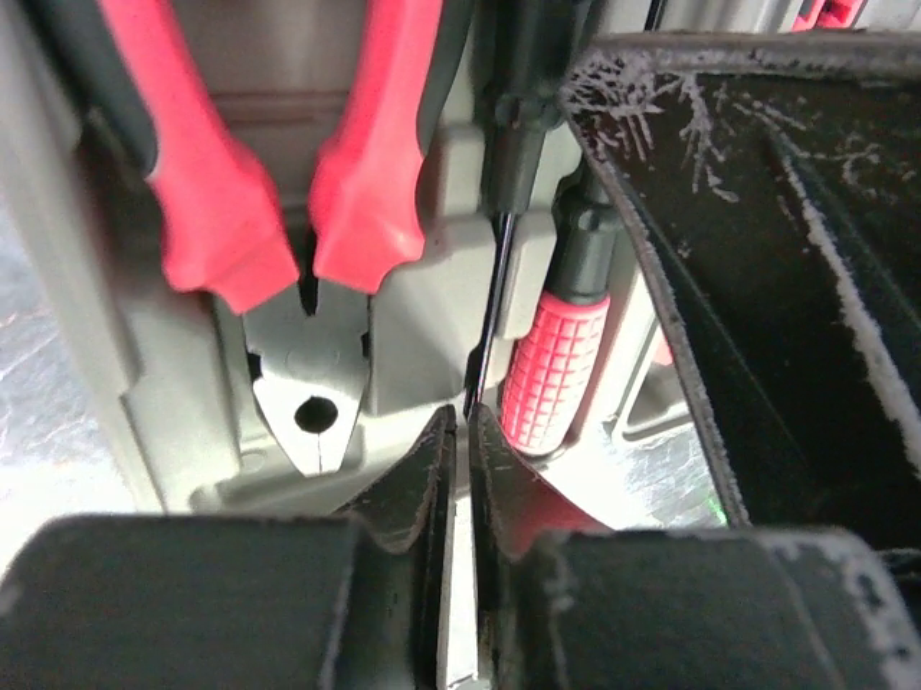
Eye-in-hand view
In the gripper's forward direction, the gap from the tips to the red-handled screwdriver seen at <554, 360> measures 10 millimeters.
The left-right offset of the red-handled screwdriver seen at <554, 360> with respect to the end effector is 24 millimeters right.
